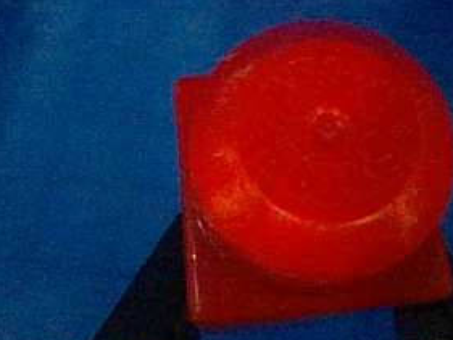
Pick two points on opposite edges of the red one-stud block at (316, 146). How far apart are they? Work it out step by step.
Actual size ≈ 3.5 cm
Endpoints: (309, 21), (327, 314)
Size in pixels = √((327 − 309)² + (314 − 21)²) = 294 px
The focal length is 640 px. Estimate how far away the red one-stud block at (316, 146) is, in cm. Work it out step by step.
Depth = focal length × actual size / size in pixels = 640 × 3.5 / 294 = 7.6 cm
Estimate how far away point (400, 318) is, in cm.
8.8
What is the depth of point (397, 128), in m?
0.072
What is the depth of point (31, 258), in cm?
24.3
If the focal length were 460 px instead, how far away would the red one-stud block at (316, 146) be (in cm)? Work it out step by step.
Depth = focal length × actual size / size in pixels = 460 × 3.5 / 294 = 5.5 cm
